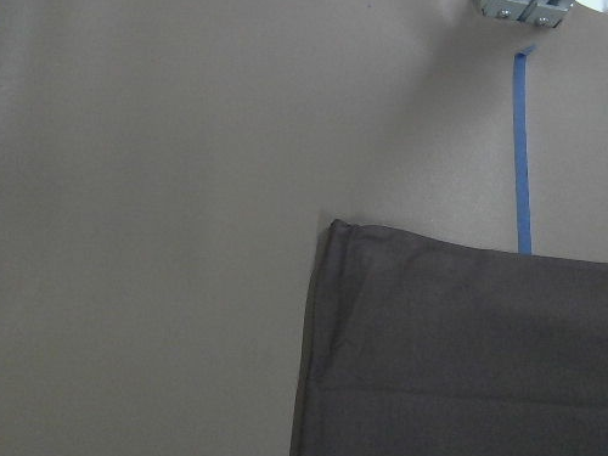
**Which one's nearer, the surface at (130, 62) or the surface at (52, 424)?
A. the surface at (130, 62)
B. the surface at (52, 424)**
B

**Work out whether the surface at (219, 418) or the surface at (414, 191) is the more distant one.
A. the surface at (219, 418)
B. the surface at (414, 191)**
B

